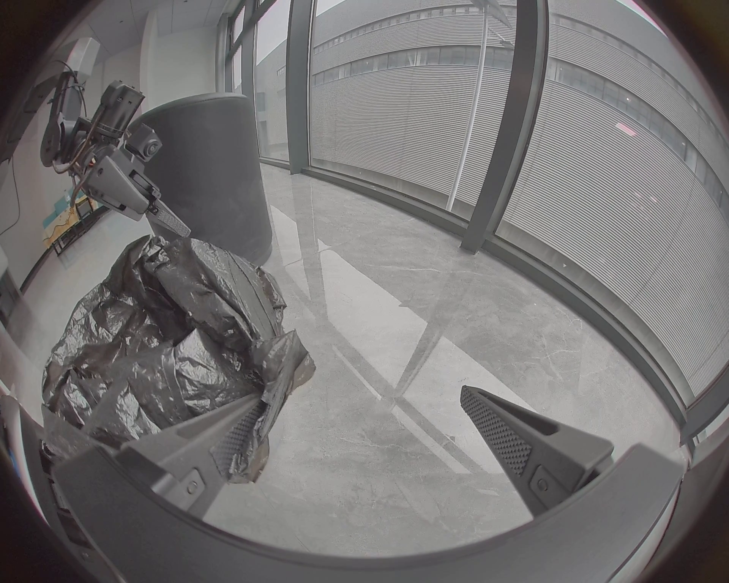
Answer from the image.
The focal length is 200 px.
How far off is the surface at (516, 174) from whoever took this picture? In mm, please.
495 millimetres

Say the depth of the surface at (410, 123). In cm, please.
69.0 centimetres

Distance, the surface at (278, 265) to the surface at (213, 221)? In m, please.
0.229 metres

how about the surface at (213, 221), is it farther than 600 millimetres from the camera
no

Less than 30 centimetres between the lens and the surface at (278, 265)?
no

